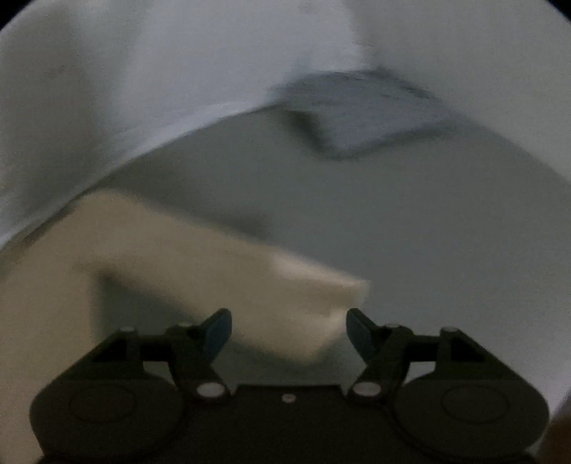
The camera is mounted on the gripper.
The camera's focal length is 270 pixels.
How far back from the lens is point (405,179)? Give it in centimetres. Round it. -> ~28 cm
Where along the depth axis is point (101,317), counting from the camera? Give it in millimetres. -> ~221 mm
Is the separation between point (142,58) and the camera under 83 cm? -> Yes
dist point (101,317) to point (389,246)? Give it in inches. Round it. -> ~12 in
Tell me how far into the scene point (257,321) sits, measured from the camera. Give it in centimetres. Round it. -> ~20 cm
